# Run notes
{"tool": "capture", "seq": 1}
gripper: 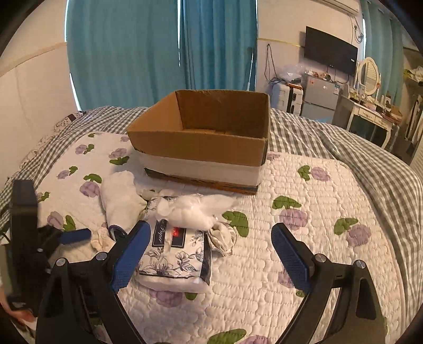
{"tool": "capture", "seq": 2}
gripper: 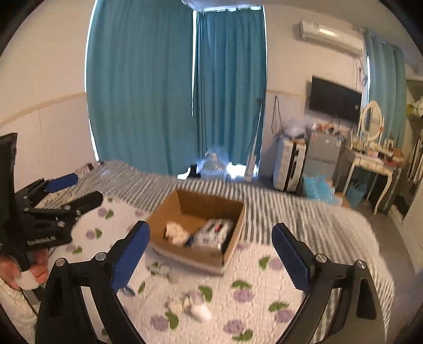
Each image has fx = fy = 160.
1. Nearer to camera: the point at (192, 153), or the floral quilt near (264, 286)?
the floral quilt near (264, 286)
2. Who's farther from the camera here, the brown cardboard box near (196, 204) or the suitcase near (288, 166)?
the suitcase
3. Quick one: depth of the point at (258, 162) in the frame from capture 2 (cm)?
208.9 cm
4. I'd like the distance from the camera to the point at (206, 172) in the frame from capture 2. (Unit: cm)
163.1 cm
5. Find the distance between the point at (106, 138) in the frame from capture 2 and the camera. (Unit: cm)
93.0 cm
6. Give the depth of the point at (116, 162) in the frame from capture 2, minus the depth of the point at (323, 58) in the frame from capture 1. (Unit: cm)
-23.2 cm
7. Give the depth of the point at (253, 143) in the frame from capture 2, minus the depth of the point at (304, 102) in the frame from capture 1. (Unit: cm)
70.0 cm
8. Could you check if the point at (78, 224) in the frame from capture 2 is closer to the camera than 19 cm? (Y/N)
N
